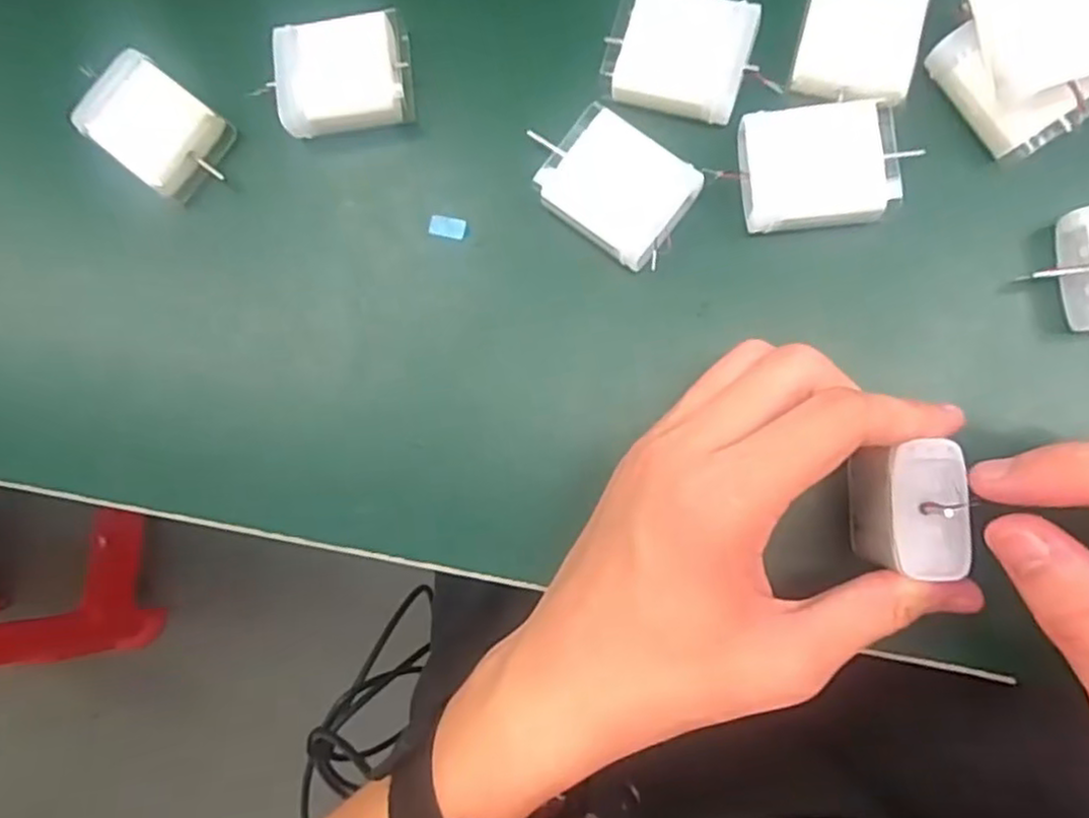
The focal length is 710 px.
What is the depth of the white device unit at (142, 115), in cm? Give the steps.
Opposite edges: (96, 79), (224, 180)
Actual size ≈ 6.7 cm
Size in the image = √((224 − 96)² + (180 − 79)²) = 163 px
Distance = focal length × actual size ÷ size in the image = 710 × 6.7 ÷ 163 = 29.2 cm
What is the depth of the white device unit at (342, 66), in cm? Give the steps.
Opposite edges: (272, 86), (410, 65)
Actual size ≈ 5.6 cm
Size in the image = √((410 − 272)² + (86 − 65)²) = 140 px
Distance = focal length × actual size ÷ size in the image = 710 × 5.6 ÷ 140 = 28.4 cm
